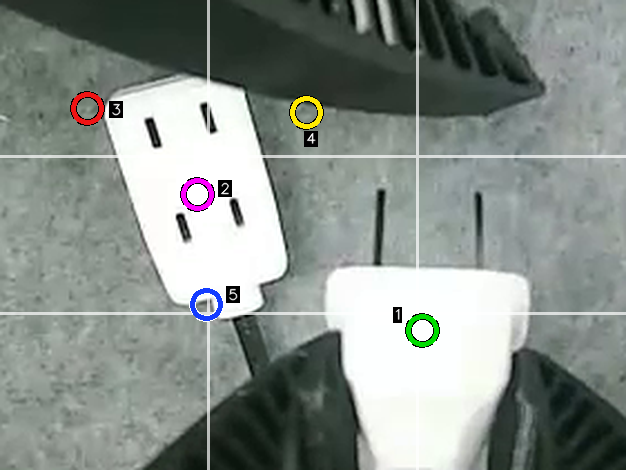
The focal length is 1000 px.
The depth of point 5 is 25 cm.
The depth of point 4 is 25 cm.
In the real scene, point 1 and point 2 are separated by 12 cm, point to point.
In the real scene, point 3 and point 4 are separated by 5 cm, point to point.
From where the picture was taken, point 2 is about 23 cm away.
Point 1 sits 11 cm from the camera.
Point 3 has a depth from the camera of 24 cm.
